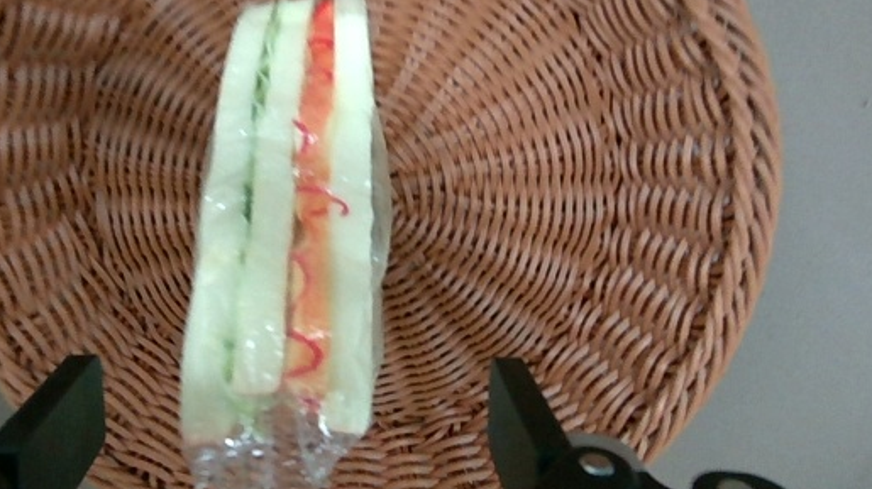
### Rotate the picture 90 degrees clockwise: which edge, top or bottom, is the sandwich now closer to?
Top

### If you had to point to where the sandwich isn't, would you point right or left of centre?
Right

